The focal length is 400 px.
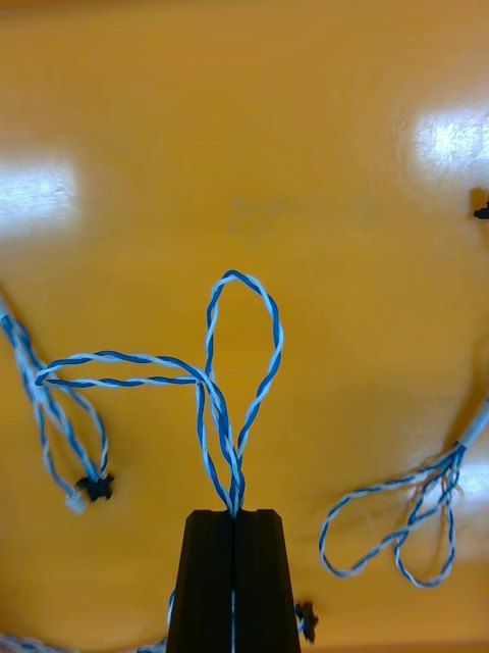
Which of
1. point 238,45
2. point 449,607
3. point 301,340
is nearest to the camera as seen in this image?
point 238,45

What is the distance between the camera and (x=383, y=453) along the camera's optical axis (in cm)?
15.7

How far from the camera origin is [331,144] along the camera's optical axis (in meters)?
0.126

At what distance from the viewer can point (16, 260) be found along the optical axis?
137mm

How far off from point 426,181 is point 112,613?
8.75 inches

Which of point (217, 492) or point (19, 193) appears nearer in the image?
point (19, 193)

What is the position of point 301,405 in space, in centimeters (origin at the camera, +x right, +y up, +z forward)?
(2.5, -3.0, 15.2)

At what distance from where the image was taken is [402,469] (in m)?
0.159

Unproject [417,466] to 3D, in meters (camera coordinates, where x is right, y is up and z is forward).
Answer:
(0.072, -0.056, 0.159)

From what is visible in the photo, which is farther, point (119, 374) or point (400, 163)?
point (119, 374)

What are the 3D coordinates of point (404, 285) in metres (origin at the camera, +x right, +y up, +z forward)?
(0.058, 0.014, 0.138)

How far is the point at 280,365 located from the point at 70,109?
0.109 meters

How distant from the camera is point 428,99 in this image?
12.2 cm

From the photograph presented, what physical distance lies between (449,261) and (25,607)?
0.233m

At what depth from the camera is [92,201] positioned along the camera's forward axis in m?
0.132

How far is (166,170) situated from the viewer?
129 millimetres

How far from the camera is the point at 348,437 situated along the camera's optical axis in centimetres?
15.5

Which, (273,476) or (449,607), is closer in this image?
(273,476)

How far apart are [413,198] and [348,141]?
2.8 centimetres

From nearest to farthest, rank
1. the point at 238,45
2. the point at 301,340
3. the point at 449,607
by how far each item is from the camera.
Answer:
the point at 238,45, the point at 301,340, the point at 449,607

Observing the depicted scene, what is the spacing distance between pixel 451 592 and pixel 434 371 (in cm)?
11.0

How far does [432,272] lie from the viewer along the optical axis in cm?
13.7
